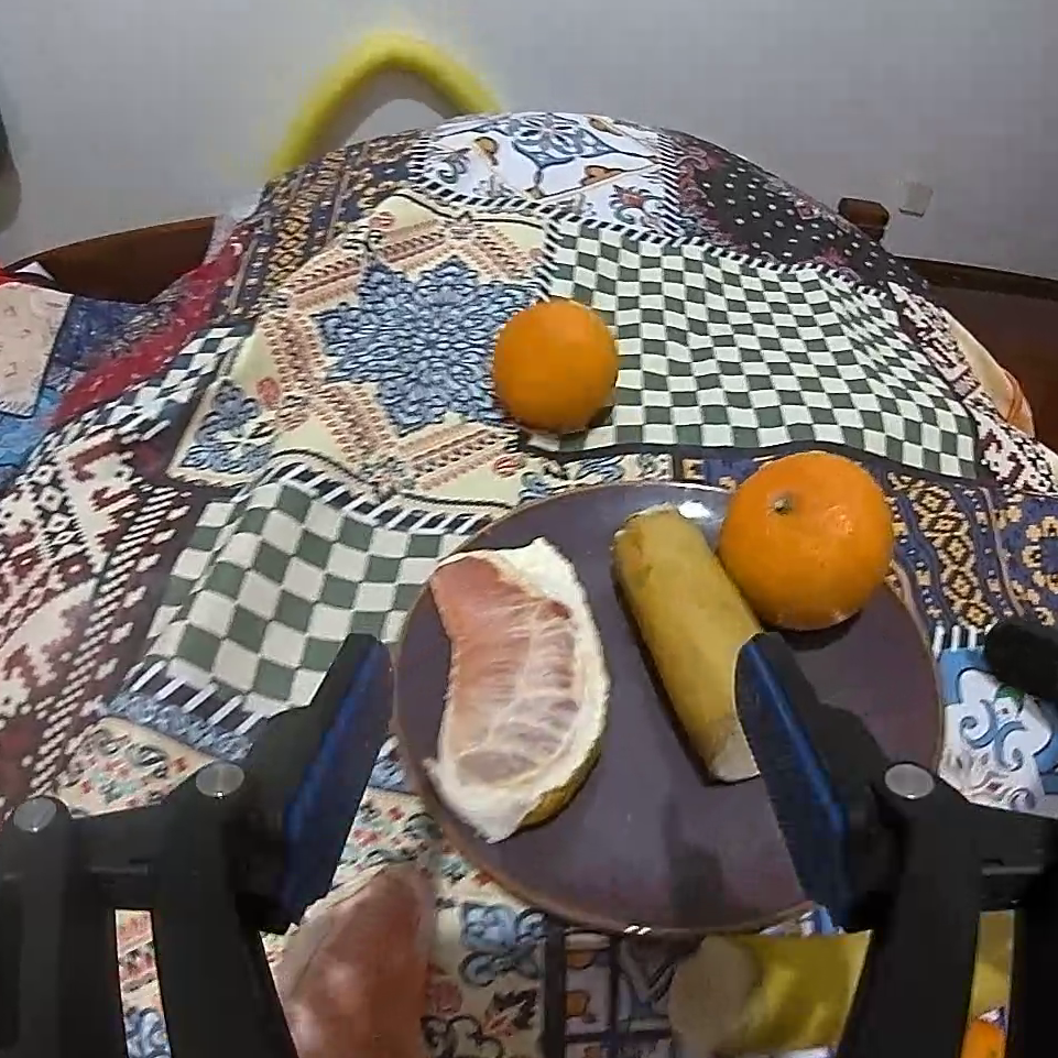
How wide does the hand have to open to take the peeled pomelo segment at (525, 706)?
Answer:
Something like 51 millimeters.
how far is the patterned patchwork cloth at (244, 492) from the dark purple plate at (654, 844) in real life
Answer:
214 millimeters or so.
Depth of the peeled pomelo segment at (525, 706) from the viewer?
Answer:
About 201 millimeters.
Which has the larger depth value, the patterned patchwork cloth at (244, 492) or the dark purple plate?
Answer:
Probably the patterned patchwork cloth.
